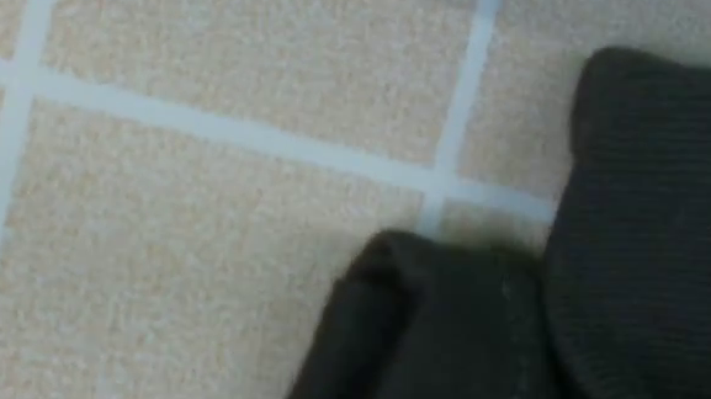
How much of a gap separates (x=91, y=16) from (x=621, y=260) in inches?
2.53

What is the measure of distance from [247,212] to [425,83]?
0.025 meters

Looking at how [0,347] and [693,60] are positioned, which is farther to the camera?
[693,60]

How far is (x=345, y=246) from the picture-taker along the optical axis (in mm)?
120

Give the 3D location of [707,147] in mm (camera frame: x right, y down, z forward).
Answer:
(39, -6, 133)

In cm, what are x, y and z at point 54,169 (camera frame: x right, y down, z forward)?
(-2.9, -0.3, 10.5)

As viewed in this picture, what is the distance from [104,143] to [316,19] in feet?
0.086

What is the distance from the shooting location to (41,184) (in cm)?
10.5

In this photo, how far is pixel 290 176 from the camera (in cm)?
11.7

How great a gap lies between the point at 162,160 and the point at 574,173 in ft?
0.158

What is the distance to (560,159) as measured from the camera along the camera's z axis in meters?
0.131

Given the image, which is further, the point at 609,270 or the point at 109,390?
the point at 609,270

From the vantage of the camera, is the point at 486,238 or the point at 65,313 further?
the point at 486,238

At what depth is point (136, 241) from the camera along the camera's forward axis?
109 millimetres

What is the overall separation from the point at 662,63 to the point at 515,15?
1.8 centimetres

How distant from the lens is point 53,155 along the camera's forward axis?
10.5 centimetres

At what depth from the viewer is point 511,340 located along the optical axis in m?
0.119

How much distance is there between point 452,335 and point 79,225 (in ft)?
0.131

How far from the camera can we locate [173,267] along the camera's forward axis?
11.1cm

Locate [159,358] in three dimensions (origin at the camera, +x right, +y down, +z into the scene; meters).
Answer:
(-0.020, 0.016, 0.110)

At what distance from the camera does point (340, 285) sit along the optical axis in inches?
4.57
